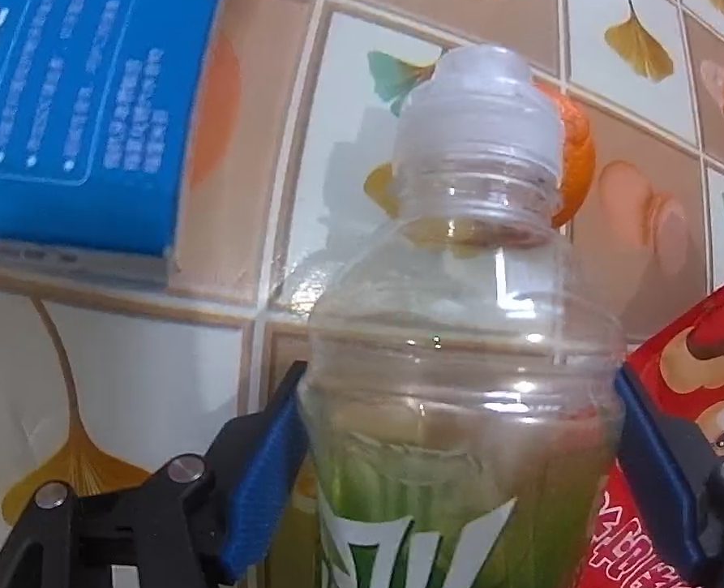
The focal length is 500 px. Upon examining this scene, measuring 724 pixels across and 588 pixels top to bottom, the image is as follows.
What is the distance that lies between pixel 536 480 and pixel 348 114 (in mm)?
116

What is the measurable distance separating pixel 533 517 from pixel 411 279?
0.163 feet

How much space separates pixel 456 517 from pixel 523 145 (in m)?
0.073

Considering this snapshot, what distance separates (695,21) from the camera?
0.225m

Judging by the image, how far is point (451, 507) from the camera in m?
0.081

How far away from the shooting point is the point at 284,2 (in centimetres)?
14.1

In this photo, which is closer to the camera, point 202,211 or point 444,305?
point 444,305

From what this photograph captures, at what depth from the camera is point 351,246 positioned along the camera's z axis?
146 mm

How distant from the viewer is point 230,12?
13.5cm

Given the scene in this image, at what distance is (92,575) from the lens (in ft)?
0.227

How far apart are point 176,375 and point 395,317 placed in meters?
0.071

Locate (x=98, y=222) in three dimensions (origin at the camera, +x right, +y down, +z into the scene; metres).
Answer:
(-0.037, -0.009, 0.062)

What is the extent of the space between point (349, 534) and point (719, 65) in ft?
1.070

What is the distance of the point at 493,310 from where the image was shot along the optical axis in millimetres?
85

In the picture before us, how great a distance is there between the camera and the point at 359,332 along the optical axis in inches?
3.57

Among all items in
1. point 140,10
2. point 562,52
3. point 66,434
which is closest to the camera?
point 140,10

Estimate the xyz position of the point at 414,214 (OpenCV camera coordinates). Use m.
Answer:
(0.010, -0.016, 0.099)

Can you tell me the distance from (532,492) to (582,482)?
12mm

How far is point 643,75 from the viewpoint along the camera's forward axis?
0.652 ft

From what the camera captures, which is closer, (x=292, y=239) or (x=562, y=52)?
(x=292, y=239)

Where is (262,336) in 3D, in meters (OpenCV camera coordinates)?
(-0.028, 0.012, 0.136)

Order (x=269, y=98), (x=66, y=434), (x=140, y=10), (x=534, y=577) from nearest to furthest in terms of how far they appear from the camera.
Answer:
(x=140, y=10) → (x=534, y=577) → (x=66, y=434) → (x=269, y=98)

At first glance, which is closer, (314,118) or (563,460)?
(563,460)
